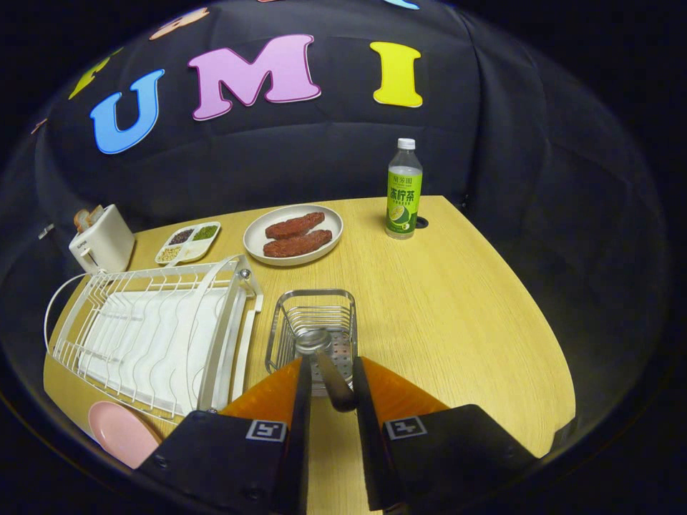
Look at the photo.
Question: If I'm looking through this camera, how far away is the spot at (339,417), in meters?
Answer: Roughly 0.190 meters from the viewpoint.

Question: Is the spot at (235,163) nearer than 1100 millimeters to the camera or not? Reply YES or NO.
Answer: YES

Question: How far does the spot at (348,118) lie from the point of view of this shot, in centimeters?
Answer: The spot at (348,118) sits about 53.0 centimeters away.

